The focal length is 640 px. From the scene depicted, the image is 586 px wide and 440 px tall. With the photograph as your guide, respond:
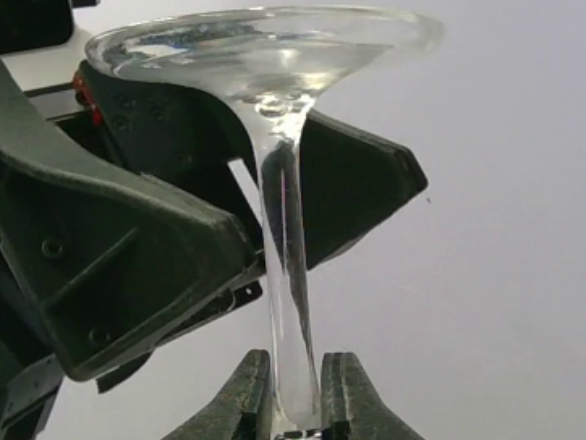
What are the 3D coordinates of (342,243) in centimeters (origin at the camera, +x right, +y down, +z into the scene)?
(1.6, 0.8, 20.0)

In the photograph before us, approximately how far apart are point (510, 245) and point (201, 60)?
22.21 inches

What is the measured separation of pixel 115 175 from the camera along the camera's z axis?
166 mm

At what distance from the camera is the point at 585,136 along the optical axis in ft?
2.126

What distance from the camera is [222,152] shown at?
243mm

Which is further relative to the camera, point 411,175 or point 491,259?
point 491,259

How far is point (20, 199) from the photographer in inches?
7.38

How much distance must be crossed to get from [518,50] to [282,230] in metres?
0.597

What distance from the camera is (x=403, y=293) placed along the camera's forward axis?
633 millimetres

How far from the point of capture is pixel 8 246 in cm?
18.7

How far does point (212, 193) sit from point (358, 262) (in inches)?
15.90

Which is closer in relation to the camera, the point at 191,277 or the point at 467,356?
the point at 191,277

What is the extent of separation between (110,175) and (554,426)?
595 millimetres

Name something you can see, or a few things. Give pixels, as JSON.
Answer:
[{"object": "glass stem", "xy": [282, 249]}]

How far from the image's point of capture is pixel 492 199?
25.28 inches

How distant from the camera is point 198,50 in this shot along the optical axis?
5.07 inches

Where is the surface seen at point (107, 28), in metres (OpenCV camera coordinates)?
(-0.184, -0.190, 0.667)

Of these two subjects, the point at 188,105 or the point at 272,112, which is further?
the point at 188,105
